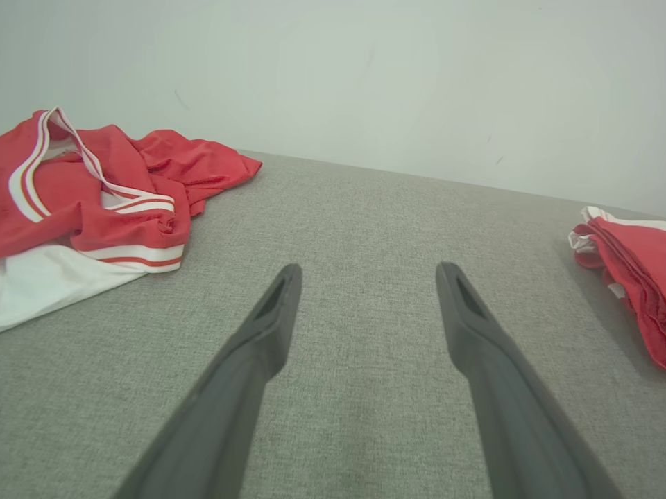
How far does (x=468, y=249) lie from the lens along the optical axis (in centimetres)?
29.5

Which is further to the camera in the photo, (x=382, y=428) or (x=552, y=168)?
(x=552, y=168)

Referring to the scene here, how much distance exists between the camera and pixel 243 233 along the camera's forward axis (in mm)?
293

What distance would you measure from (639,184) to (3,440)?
919 millimetres

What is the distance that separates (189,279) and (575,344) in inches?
10.94

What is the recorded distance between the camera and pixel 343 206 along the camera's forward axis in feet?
1.129

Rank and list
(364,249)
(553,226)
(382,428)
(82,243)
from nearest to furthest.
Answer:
1. (382,428)
2. (82,243)
3. (364,249)
4. (553,226)

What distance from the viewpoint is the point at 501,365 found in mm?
68

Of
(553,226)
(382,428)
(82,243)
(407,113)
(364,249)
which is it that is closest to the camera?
(382,428)

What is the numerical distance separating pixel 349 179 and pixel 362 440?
310mm

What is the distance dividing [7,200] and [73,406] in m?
0.183

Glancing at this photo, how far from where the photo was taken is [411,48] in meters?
0.545

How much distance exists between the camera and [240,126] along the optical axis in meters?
0.634

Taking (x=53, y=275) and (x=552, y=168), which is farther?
(x=552, y=168)

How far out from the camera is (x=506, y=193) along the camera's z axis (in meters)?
0.439

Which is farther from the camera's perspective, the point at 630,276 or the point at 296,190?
the point at 296,190

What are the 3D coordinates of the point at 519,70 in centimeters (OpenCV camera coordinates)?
(31.3, -30.3, 53.9)

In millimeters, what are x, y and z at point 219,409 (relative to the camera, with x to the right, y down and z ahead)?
(-21, 30, 63)

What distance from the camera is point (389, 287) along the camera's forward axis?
0.813 ft

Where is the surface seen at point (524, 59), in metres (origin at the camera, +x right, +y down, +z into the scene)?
(0.317, -0.317, 0.531)

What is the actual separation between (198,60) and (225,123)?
0.341 feet

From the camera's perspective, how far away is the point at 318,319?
0.222 m
